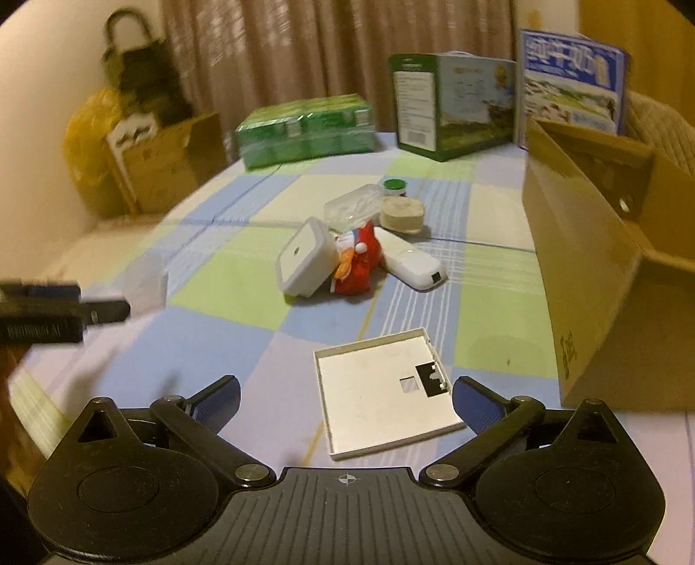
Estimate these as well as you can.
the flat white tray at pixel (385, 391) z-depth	0.220 meters.
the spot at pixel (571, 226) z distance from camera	0.200 meters.
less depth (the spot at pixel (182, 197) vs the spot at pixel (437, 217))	The spot at pixel (437, 217).
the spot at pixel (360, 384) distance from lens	0.227 meters.
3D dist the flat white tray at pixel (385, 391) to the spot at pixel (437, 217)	0.258 meters.
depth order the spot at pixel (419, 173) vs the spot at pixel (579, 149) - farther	The spot at pixel (419, 173).
